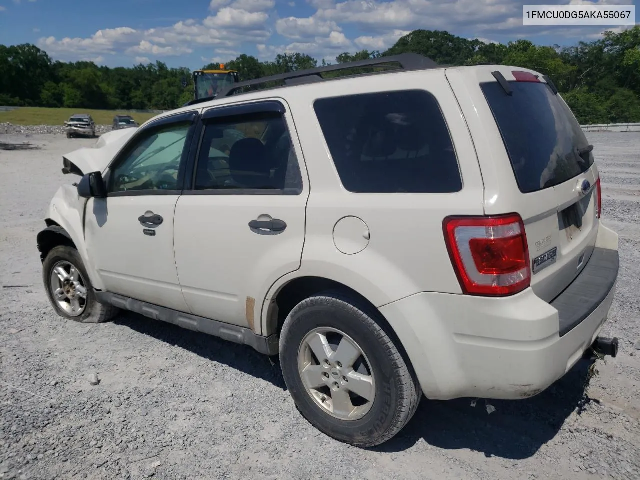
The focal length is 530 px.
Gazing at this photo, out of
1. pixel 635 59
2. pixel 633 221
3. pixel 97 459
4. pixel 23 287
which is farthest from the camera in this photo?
pixel 635 59

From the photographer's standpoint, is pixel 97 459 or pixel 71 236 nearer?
pixel 97 459

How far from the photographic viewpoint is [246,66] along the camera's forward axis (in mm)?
41531

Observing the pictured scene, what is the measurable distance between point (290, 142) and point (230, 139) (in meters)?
0.60

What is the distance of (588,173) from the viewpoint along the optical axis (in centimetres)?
329

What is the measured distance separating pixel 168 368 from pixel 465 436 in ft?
7.23

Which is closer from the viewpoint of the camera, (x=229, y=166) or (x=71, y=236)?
(x=229, y=166)

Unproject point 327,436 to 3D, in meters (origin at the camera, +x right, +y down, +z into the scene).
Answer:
(0.05, 1.16, 3.12)

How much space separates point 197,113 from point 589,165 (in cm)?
260

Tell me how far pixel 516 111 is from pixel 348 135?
2.85 ft

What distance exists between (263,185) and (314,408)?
4.47ft

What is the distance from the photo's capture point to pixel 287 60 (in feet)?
62.6

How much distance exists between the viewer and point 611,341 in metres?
3.00

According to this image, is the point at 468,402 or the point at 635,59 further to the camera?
the point at 635,59

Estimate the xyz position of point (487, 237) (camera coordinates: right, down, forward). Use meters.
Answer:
(0.75, -0.01, 2.36)

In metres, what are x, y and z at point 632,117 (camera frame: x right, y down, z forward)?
(27.70, -10.85, 46.84)

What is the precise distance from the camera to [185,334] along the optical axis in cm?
466

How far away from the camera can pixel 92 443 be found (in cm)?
308

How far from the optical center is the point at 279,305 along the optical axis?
3350mm

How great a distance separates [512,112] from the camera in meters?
2.65

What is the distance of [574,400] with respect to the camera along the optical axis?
132 inches

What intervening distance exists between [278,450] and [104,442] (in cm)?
103

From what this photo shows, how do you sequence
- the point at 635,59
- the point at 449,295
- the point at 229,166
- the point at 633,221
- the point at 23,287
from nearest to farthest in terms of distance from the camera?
the point at 449,295 → the point at 229,166 → the point at 23,287 → the point at 633,221 → the point at 635,59
